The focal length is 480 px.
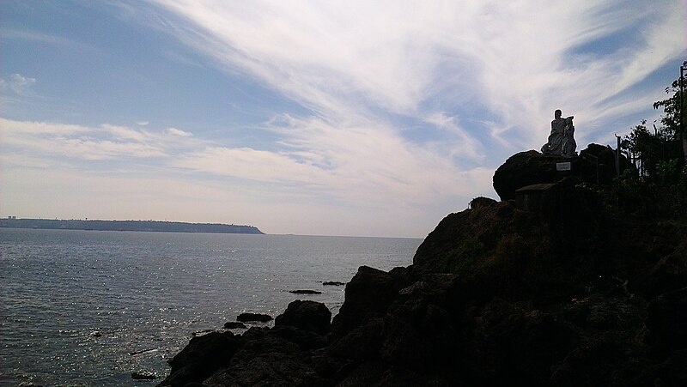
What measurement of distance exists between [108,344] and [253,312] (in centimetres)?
1212

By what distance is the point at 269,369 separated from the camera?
15156 millimetres

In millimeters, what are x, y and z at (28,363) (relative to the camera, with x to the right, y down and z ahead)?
(-14072, 7602, 21484)

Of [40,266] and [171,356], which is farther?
[40,266]

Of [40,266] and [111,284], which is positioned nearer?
[111,284]

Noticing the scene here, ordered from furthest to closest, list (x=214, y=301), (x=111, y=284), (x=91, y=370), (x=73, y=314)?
(x=111, y=284), (x=214, y=301), (x=73, y=314), (x=91, y=370)

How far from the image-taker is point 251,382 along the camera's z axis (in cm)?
1446

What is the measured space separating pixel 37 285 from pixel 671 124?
2221 inches

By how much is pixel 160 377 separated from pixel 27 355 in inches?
316

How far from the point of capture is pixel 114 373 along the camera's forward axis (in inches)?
793

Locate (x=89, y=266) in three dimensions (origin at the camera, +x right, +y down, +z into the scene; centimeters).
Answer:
(-4070, 1171, 7706)

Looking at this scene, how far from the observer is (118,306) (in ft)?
124

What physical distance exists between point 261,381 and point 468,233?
46.1 ft

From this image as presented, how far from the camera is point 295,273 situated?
72.5 meters

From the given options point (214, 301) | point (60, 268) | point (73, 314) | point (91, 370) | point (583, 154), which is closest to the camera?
point (91, 370)

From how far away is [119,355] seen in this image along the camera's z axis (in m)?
23.0

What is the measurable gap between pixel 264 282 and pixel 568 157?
39357mm

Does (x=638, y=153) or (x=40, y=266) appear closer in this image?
(x=638, y=153)

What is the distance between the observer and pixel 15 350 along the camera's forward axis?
23453 millimetres

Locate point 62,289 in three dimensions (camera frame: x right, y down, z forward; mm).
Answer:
(-27398, 9370, 46812)

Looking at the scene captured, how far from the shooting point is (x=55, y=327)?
29.0 metres

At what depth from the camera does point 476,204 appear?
27.7m

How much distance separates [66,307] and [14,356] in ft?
50.0
